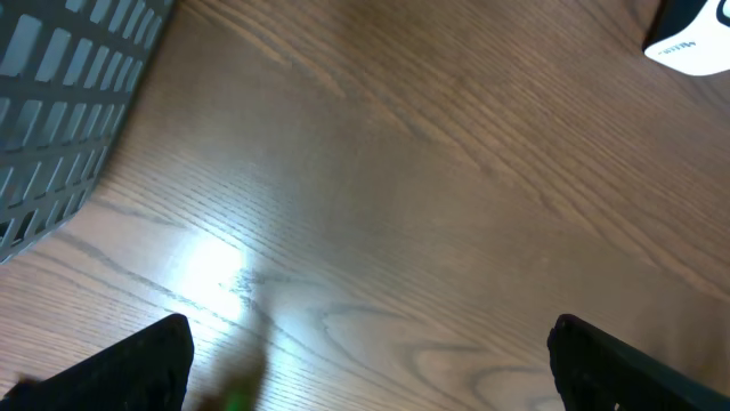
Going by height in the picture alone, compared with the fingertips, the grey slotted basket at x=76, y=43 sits higher.
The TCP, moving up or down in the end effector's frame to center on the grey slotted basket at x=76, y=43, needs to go 6.4 cm up.
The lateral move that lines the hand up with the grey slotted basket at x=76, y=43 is 15.1 cm left.
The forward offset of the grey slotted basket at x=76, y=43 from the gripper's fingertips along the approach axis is 13.7 cm.
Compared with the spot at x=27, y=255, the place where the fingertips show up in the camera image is lower.
